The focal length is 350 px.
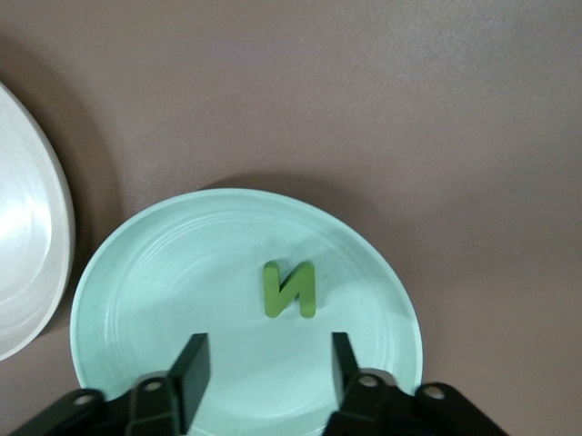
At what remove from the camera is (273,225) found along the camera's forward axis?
19.8 centimetres

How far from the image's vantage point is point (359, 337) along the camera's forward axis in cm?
21.0

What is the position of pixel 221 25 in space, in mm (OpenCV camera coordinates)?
(-37, -100, 181)

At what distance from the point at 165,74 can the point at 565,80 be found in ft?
0.674

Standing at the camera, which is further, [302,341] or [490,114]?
[302,341]

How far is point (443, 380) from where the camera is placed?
0.222 m

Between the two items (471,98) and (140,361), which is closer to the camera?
(471,98)

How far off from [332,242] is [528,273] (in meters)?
0.115

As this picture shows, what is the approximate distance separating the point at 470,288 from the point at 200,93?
7.46 inches

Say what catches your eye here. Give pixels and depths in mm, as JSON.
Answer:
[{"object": "mint green plate", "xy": [164, 273], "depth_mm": 214}]

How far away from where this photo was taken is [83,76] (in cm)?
19.3

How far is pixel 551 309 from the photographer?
20.4cm

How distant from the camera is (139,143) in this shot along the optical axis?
0.200m

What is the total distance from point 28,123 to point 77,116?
0.025 m

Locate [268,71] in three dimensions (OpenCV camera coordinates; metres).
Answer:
(-0.013, -0.078, 0.185)

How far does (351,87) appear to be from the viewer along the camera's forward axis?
0.601 feet

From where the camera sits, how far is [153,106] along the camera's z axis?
0.194 meters

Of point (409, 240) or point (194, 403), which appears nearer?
point (194, 403)
